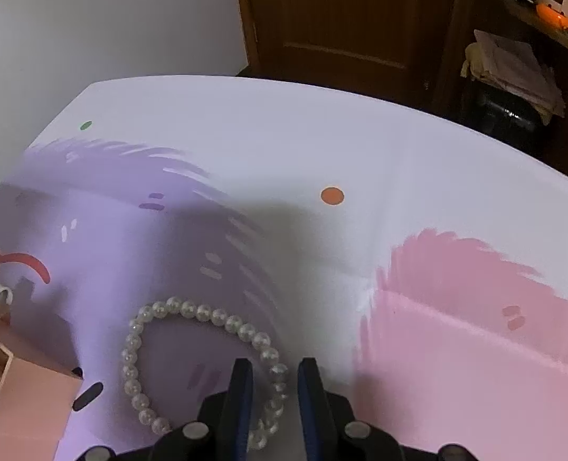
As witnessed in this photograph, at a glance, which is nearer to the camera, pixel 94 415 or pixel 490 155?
pixel 94 415

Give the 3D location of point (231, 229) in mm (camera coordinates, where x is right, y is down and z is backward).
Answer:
(-27, -1, -166)

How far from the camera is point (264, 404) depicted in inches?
4.54

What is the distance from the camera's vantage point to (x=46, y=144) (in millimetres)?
242

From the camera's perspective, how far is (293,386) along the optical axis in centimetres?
12.0

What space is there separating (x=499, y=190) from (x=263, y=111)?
169 mm

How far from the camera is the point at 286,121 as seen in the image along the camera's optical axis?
21.4 centimetres

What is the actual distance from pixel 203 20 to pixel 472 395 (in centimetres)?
133.5

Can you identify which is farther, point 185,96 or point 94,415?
point 185,96

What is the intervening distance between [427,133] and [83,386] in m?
0.258

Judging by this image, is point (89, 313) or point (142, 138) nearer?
point (89, 313)

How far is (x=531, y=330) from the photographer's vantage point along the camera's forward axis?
125mm

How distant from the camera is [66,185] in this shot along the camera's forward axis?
0.201 m

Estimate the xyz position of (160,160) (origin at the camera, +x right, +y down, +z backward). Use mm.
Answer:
(-81, -49, -202)

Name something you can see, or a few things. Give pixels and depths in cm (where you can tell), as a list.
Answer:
- mat (484,343): 12.4 cm
- white pearl bracelet (199,370)

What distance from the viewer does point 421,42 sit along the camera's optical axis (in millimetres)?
1023

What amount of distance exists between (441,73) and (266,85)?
3.782 feet

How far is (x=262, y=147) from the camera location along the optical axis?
0.200m
